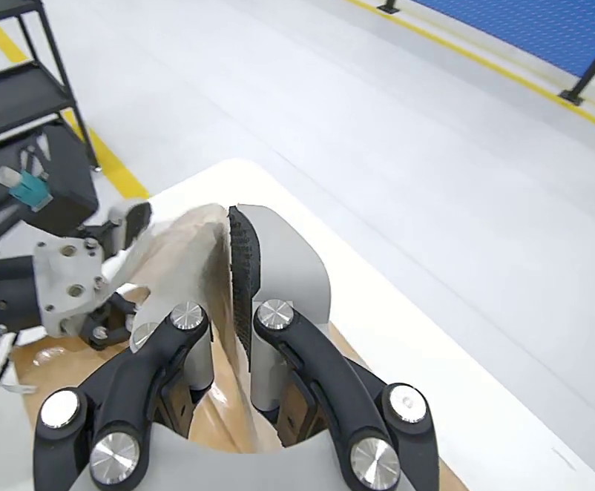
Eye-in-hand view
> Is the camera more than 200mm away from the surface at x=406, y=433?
no
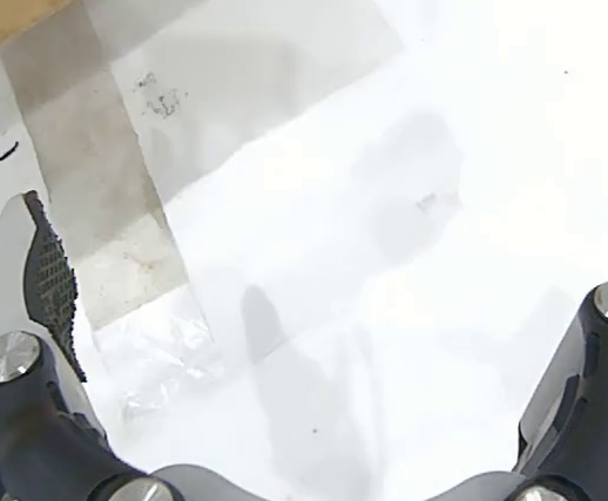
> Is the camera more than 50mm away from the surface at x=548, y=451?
yes
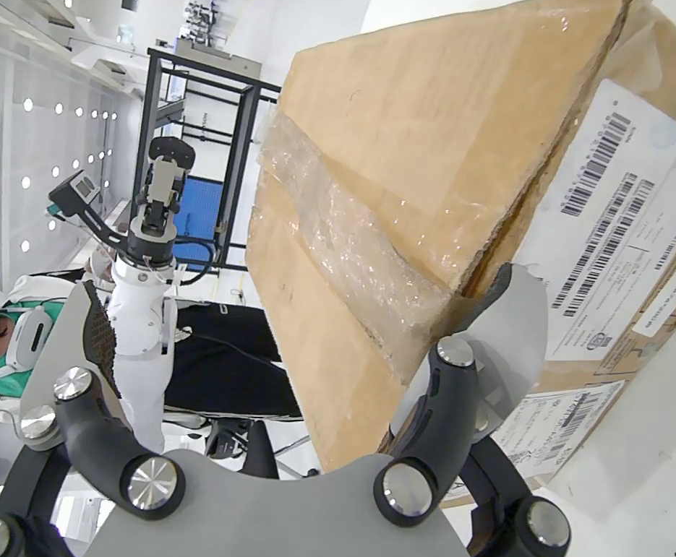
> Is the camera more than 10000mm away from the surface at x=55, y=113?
no
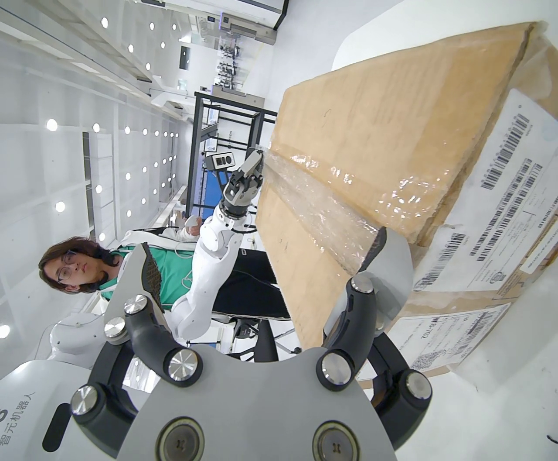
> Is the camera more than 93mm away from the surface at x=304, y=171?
yes
